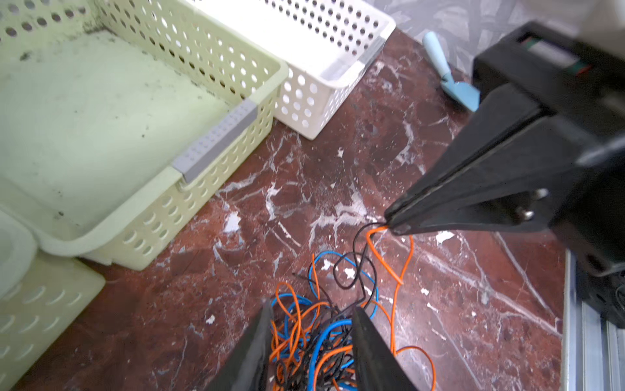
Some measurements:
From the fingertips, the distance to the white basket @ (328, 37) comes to 412 millimeters.
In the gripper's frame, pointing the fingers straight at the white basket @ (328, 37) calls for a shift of 29 millimeters to the right and 144 millimeters up.
